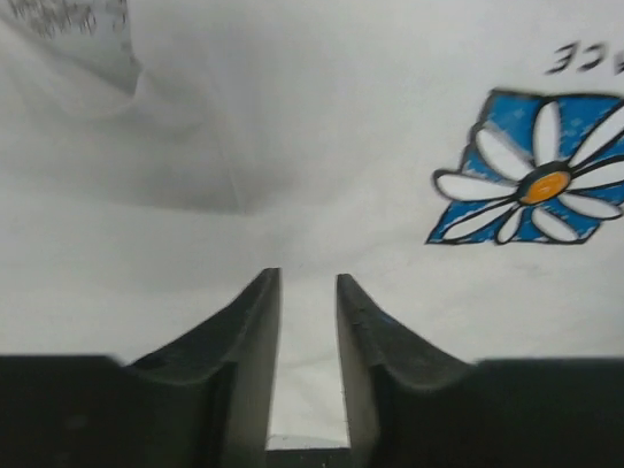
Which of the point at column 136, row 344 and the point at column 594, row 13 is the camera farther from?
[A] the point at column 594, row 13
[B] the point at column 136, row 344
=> B
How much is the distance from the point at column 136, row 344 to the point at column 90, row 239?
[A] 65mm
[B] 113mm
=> A
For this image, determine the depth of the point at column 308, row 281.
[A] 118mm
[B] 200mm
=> B
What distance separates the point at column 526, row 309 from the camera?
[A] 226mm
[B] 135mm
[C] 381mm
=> A
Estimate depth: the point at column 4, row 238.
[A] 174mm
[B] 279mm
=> A
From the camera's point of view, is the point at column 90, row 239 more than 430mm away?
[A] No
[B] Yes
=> A
